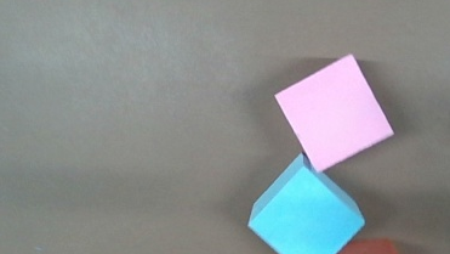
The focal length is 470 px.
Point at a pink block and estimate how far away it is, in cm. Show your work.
Location: (335, 117)
Endpoints: (313, 74), (355, 154)
Span in the image = √((355 - 313)² + (154 - 74)²) = 90 px
Real span ≈ 6.1 cm
Depth = focal length × real span / span in the image = 470 × 6.1 / 90 = 31.9 cm
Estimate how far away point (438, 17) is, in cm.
37.0
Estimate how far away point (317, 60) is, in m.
0.375
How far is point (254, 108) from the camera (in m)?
0.381
